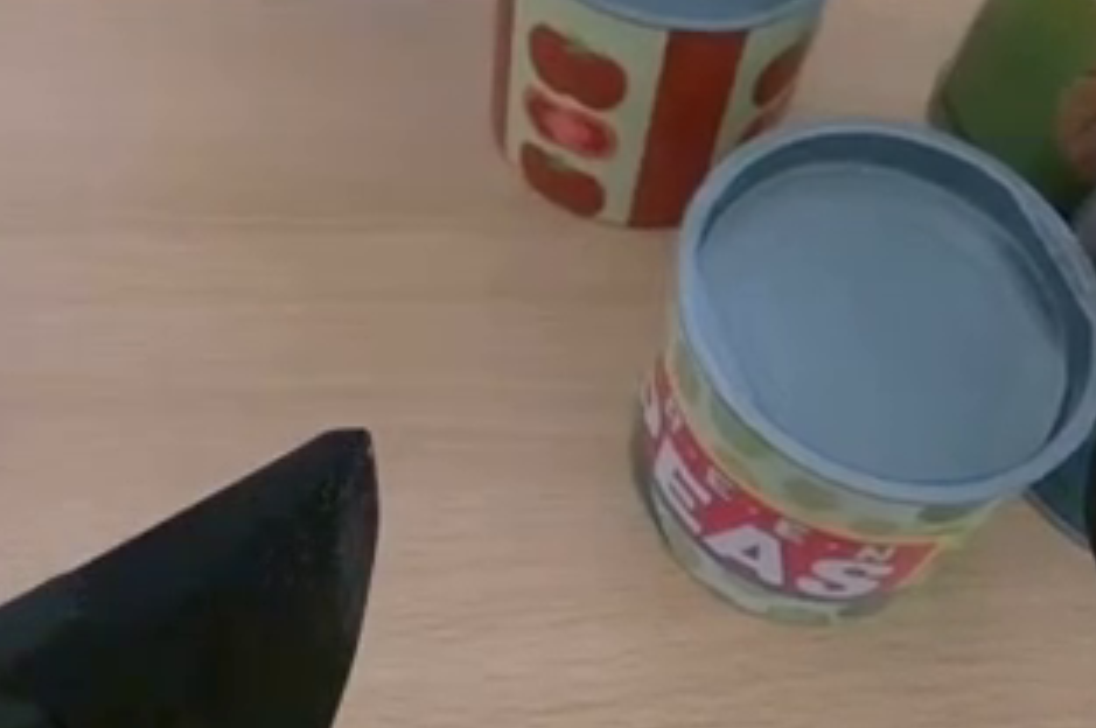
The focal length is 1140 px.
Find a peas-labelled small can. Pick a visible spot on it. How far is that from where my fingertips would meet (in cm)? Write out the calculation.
Where the fingertips would meet: at (753, 469), depth: about 10.9 cm
Peas-labelled small can: at (880, 383), depth: about 16.0 cm
Ahead = object depth - fingertip depth = 16.0 - 10.9 = 5.1 cm
Right of the fingertips: about 2.3 cm
Down from the fingertips: about -0.3 cm
Total distance = sqrt(ahead^2 + right^2 + down^2) = sqrt(5.1^2 + 2.3^2 + (-0.3)^2) = 5.6 cm
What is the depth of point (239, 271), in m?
0.215
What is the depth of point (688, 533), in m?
0.184
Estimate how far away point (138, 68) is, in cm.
23.8
